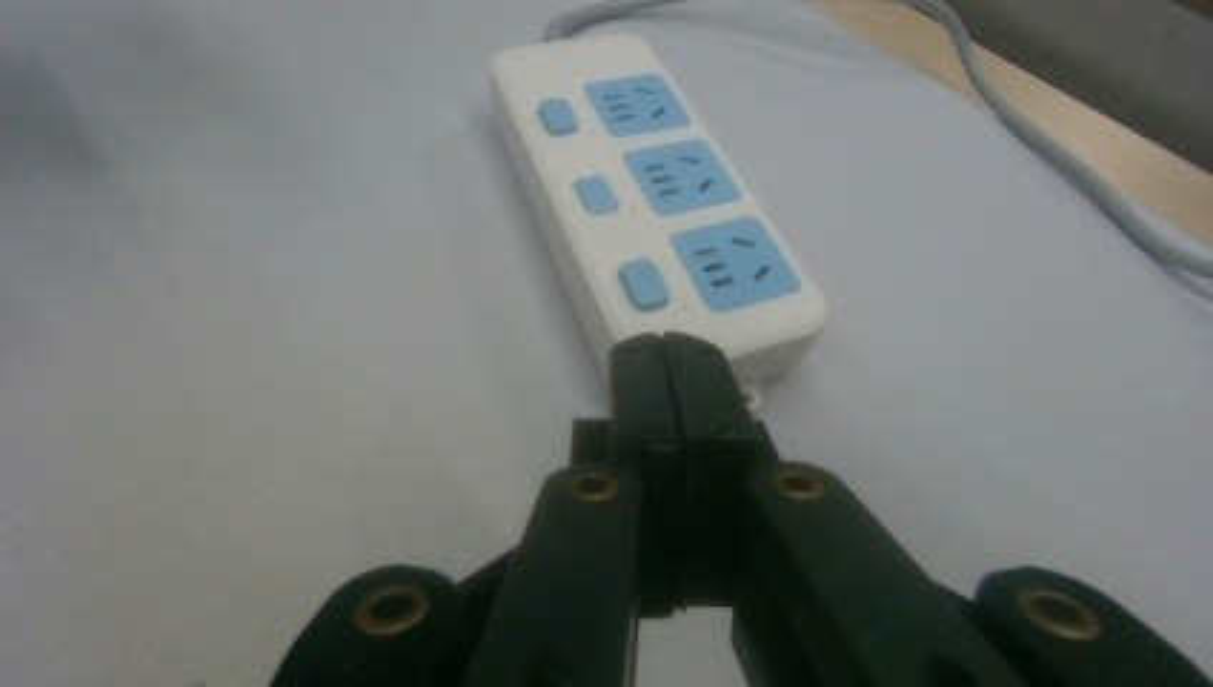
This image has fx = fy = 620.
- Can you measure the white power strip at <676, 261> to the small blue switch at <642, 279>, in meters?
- roughly 0.015 m
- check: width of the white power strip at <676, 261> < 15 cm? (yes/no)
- Yes
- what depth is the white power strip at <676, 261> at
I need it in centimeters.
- About 20.3 cm.
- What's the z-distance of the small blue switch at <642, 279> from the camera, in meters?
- Roughly 0.196 m from the viewpoint.
